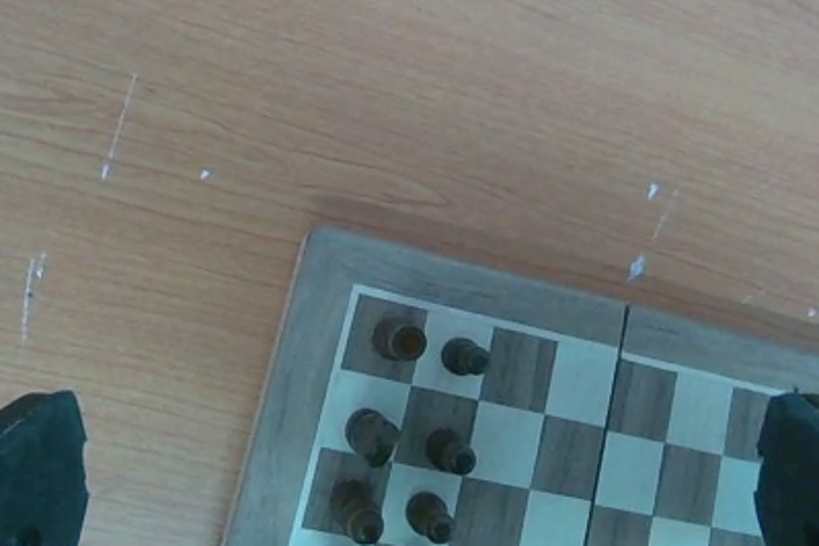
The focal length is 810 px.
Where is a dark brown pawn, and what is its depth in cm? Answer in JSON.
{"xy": [427, 510], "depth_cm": 31.1}
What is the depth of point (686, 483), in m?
0.348
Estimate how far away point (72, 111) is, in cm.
33.2
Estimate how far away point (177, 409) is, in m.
0.325
